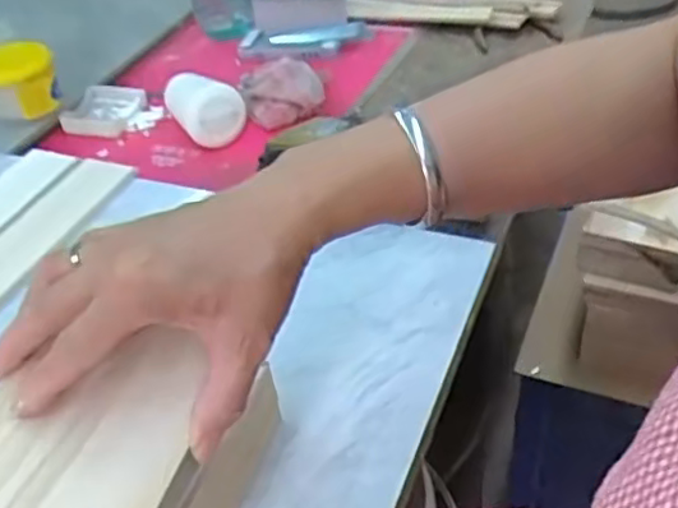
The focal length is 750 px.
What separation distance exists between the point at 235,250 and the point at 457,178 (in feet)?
0.369

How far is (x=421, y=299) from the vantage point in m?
0.558

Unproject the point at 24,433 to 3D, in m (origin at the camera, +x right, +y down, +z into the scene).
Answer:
(-0.147, 0.084, 0.348)

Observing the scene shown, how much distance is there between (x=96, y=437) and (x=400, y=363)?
0.225 metres

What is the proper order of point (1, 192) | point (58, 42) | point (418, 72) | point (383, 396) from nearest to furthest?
1. point (383, 396)
2. point (1, 192)
3. point (418, 72)
4. point (58, 42)

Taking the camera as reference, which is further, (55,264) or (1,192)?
(1,192)

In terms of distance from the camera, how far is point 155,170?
2.520 ft

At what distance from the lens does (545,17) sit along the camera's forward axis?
90.5cm

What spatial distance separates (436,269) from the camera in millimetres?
584

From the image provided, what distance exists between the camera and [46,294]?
35.3 cm

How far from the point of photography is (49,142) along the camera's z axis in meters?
0.830

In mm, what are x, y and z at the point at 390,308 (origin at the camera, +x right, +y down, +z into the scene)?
(38, 41, 557)

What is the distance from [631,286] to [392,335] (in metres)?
0.337

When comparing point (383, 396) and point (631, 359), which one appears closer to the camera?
point (383, 396)

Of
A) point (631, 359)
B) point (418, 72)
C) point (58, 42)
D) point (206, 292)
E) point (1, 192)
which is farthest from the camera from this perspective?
point (58, 42)

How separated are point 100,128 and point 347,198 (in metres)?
0.556

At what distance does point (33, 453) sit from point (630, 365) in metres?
0.634

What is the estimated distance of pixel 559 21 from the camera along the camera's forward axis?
0.911m

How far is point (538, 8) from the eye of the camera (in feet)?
2.961

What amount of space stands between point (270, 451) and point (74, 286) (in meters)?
0.179

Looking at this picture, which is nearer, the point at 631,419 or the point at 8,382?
the point at 8,382

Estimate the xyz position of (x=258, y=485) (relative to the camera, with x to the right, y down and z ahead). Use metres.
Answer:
(-0.048, 0.140, 0.450)

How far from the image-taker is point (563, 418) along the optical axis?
93.3cm
